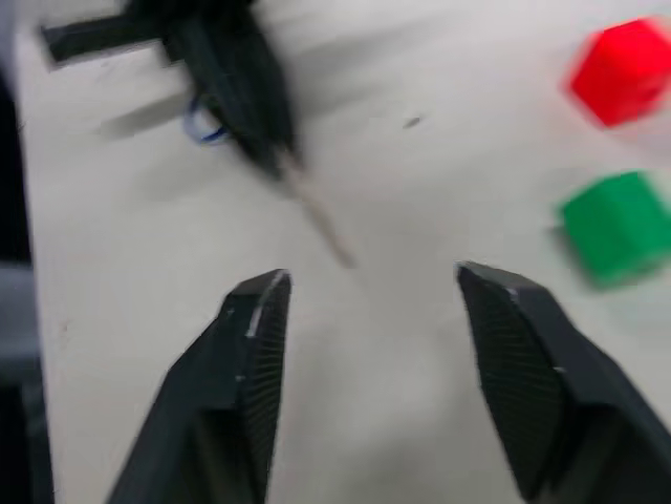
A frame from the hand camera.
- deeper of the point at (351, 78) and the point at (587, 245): the point at (351, 78)
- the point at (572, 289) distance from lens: 5.8 in
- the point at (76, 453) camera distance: 4.9 in
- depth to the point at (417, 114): 7.6 in
